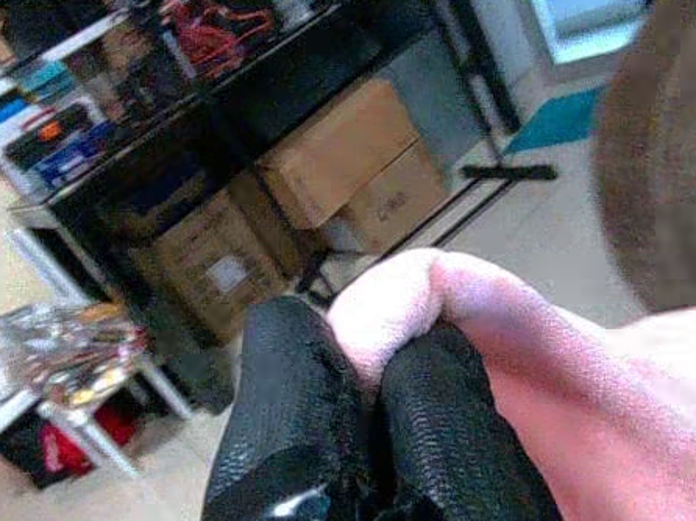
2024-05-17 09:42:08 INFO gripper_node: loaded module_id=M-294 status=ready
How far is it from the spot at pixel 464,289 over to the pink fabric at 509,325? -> Best guess: 1.0 centimeters.
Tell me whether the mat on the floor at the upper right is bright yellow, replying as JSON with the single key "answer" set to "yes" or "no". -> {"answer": "no"}
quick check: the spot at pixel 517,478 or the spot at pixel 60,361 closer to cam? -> Looks like the spot at pixel 517,478.
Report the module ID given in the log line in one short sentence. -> The module ID is M-294.
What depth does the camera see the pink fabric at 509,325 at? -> Roughly 9.6 centimeters from the viewpoint.
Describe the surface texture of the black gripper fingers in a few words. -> Fine, bumpy ridges
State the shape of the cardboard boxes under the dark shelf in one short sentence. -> The cardboard boxes are rectangular.
